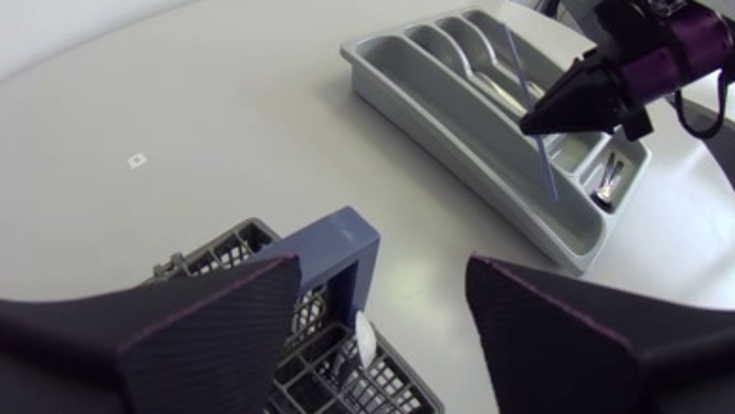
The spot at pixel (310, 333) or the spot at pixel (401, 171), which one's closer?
the spot at pixel (310, 333)
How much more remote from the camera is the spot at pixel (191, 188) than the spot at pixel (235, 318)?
approx. 30.8 centimeters
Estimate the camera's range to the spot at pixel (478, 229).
approx. 41.7 centimeters
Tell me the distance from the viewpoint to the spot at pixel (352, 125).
approx. 47.4 centimeters
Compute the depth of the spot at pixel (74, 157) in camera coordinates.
approx. 37.4 centimeters
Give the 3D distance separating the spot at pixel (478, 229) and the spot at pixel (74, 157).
approx. 42.7 centimeters
